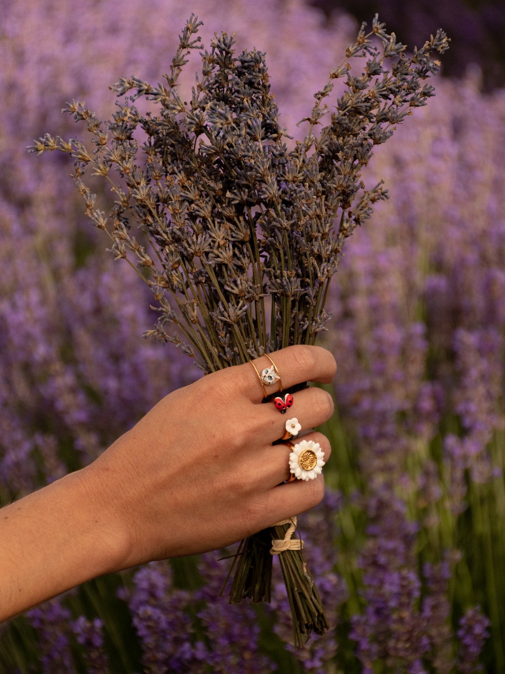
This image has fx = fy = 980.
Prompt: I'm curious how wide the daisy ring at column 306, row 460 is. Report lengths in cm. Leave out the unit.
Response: 2.1

